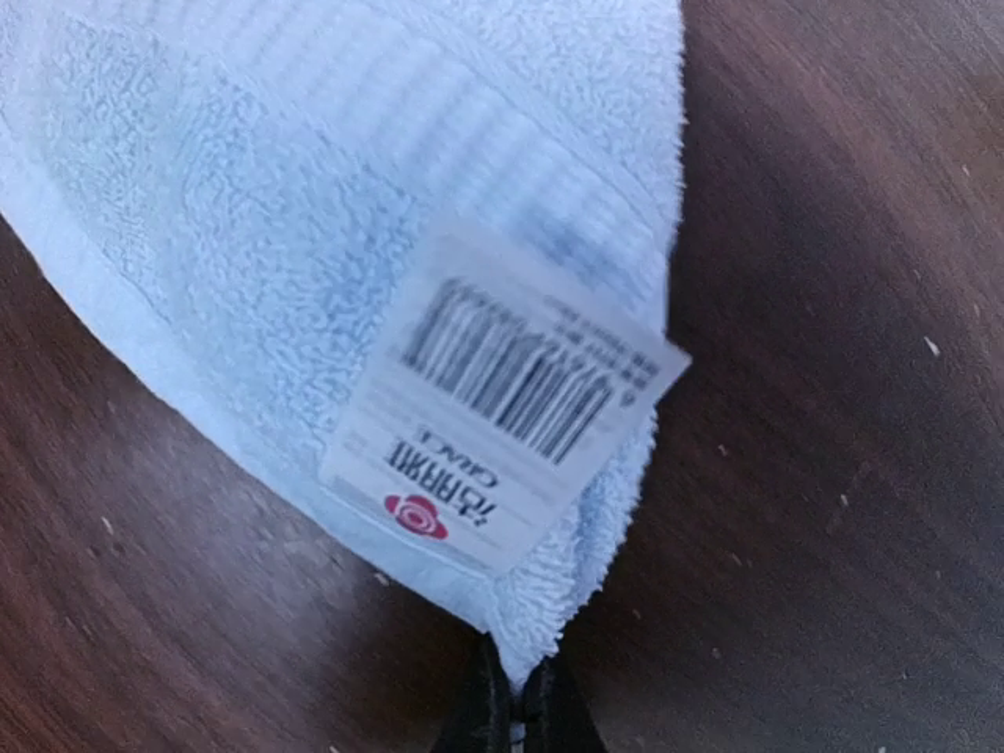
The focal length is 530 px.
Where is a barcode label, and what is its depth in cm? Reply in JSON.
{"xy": [472, 349], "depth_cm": 7.9}
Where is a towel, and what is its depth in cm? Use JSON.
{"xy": [231, 171], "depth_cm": 8.2}
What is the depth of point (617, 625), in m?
0.095
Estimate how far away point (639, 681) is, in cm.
9.5
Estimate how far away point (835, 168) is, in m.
0.099
